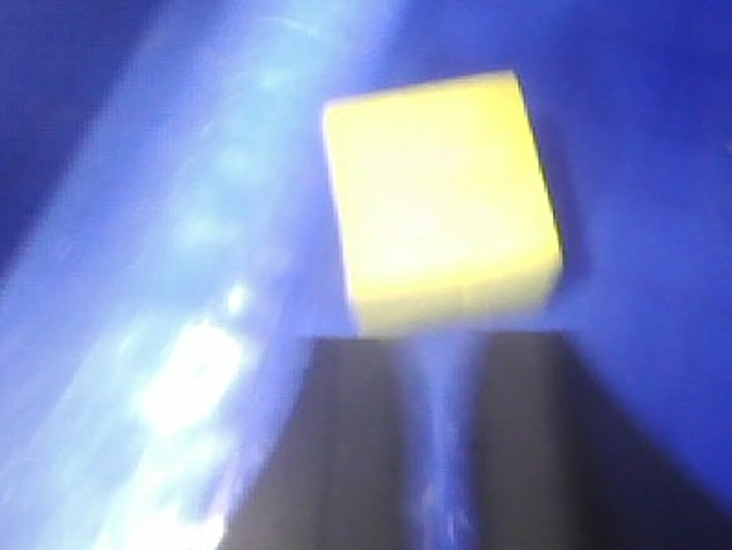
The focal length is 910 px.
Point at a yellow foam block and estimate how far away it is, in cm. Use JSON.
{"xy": [445, 215], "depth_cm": 26.2}
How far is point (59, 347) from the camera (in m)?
0.302
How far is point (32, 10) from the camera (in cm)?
31.3
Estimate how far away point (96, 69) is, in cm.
34.3
